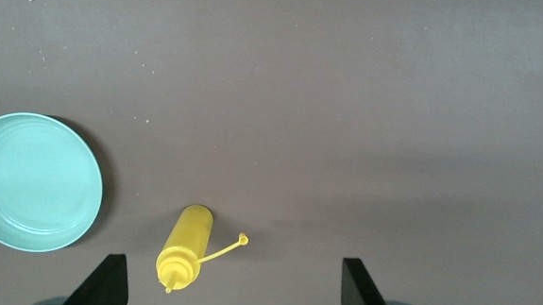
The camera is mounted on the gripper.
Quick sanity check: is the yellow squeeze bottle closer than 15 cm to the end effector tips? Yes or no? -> No.
